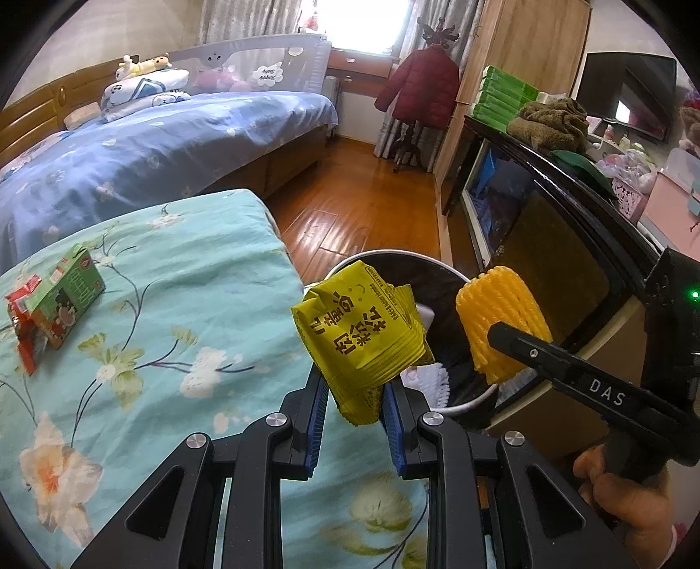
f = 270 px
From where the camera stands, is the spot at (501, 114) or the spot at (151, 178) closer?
The spot at (151, 178)
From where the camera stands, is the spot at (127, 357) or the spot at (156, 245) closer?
The spot at (127, 357)
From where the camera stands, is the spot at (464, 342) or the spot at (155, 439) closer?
The spot at (155, 439)
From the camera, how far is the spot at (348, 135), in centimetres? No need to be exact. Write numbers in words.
Two hundred twenty-two centimetres
